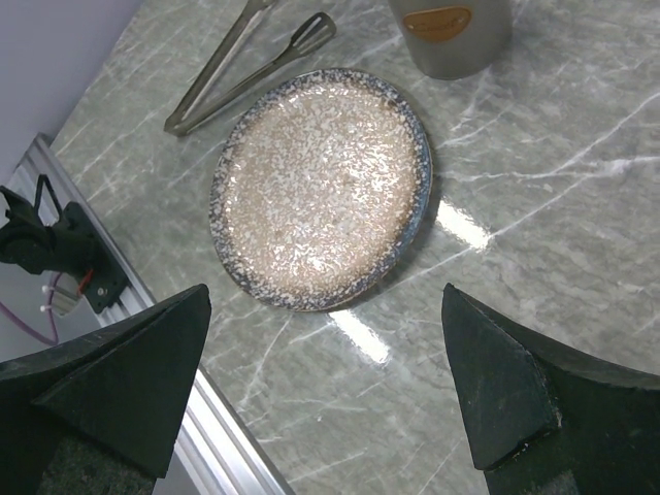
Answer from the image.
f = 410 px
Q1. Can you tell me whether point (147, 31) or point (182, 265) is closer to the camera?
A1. Point (182, 265).

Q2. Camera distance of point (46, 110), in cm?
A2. 72.0 centimeters.

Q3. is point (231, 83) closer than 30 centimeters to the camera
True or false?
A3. False.

